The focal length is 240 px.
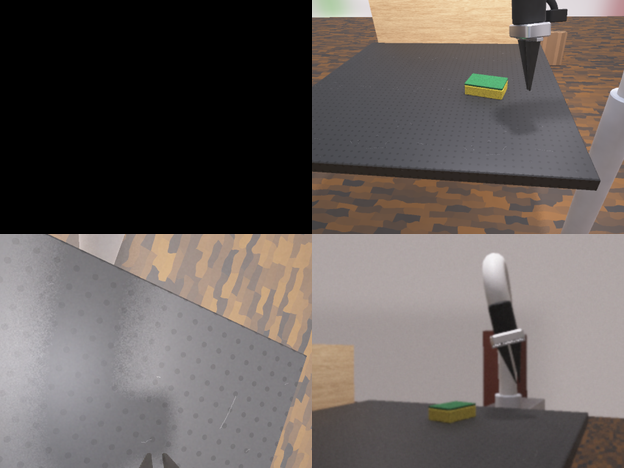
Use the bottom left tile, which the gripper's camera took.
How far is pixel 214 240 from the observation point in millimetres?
1074

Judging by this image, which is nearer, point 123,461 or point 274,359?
point 123,461

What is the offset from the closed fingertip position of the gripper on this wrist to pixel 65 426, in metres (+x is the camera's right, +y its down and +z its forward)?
(-0.074, 0.006, 0.064)

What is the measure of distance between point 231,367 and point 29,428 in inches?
7.34

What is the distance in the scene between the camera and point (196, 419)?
0.227m

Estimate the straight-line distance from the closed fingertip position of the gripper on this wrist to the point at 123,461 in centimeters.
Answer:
9.3

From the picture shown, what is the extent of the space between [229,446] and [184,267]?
3.015ft

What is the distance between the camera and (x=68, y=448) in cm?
19.4

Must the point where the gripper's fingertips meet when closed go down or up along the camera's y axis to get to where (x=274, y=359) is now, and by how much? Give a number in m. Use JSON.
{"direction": "up", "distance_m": 0.048}

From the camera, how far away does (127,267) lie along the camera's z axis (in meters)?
0.963

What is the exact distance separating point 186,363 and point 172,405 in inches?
1.58

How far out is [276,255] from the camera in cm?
116.9

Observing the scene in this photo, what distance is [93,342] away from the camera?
0.650 ft

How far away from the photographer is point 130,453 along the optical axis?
209 millimetres

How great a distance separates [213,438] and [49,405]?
15.3cm

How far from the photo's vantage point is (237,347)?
0.238 meters

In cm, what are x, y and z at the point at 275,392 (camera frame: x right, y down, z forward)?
(12.1, 4.2, 25.2)

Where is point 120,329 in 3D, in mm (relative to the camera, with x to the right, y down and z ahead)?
(-30, -18, 205)

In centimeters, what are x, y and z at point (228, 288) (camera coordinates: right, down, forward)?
(32.8, -28.3, 110.0)

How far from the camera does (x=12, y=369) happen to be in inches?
7.10

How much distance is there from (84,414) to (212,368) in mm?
125

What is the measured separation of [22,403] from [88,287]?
0.107m
